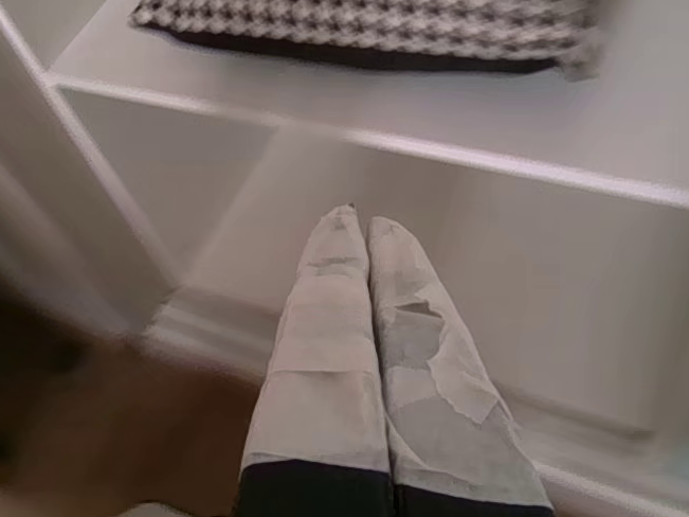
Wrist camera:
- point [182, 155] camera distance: 1.030 m.
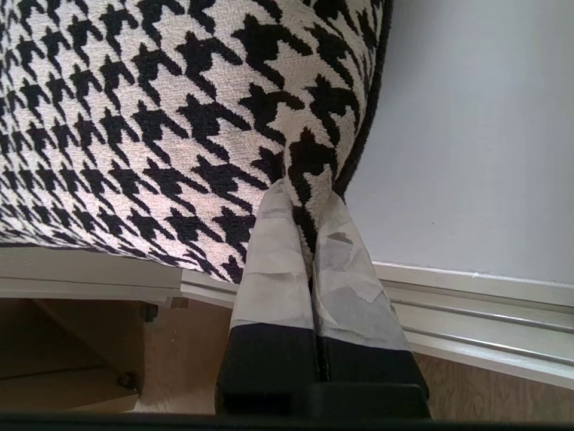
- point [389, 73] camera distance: 0.721 m.
